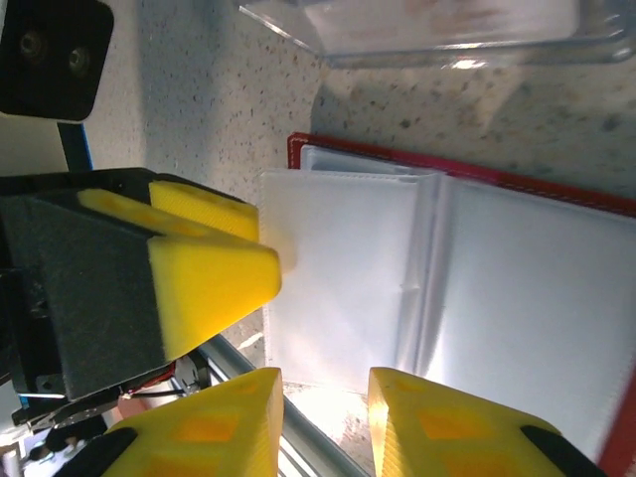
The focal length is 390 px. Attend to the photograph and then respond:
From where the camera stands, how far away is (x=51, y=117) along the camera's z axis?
0.13 metres

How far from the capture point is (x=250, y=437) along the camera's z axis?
61 millimetres

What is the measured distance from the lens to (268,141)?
20.8cm

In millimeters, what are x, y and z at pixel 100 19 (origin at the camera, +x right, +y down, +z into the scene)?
(-77, -78, 135)

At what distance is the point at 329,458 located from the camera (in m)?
0.24

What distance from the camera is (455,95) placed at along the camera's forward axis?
0.12m

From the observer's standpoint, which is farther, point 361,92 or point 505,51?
point 361,92

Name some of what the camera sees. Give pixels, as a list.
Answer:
- white pocket page (343, 268)

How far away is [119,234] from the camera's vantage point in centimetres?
9.7

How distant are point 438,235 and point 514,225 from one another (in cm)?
2.5

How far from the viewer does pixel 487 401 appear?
0.233ft

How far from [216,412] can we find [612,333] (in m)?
0.10

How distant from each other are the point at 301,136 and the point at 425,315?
0.329 ft

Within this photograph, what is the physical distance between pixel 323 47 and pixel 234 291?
0.11 meters

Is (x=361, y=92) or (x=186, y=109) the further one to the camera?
(x=186, y=109)

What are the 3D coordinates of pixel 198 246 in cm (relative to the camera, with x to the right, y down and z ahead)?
(-3.2, 0.1, 10.3)

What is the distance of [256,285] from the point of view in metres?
0.12

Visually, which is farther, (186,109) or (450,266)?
(186,109)
